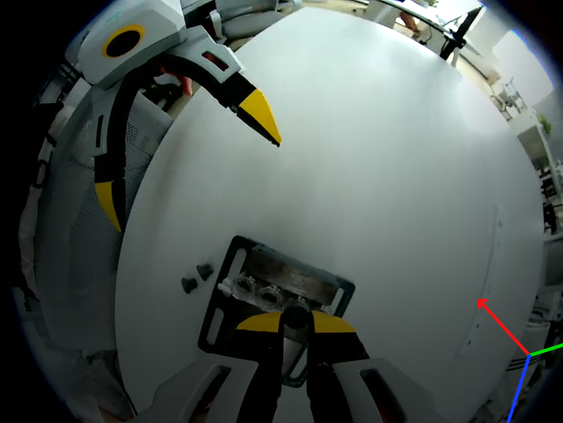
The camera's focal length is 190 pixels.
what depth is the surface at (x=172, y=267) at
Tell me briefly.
About 0.19 m.
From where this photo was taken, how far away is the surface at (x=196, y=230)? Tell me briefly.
Approximately 0.20 m.
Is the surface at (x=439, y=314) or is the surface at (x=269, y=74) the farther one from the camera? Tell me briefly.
The surface at (x=269, y=74) is the farther one.
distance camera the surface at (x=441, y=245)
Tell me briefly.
Maybe 0.19 m.
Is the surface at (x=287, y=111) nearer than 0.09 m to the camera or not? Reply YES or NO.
NO
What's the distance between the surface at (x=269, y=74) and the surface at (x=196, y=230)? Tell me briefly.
approx 0.25 m
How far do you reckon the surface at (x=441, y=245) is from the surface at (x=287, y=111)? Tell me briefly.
Around 0.27 m.
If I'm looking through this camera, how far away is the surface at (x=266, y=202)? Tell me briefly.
The depth is 0.20 m.
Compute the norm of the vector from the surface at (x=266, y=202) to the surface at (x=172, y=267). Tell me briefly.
roughly 0.14 m
